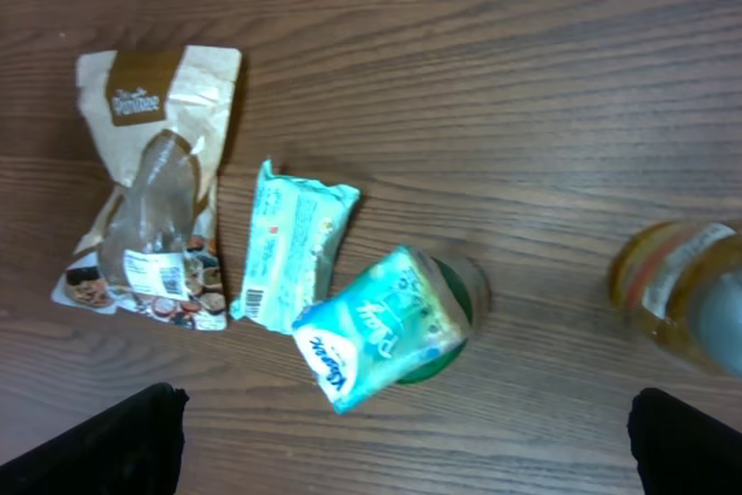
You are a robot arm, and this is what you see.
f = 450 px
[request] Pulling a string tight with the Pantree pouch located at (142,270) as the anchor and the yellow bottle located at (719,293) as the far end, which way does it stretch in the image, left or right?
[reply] right
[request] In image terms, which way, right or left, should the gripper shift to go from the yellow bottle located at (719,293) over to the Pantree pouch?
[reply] left
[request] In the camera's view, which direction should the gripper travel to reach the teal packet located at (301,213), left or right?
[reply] left
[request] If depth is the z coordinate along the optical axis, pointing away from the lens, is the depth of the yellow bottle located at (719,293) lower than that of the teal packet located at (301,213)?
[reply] yes
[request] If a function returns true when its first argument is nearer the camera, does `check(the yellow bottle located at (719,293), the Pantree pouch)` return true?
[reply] yes
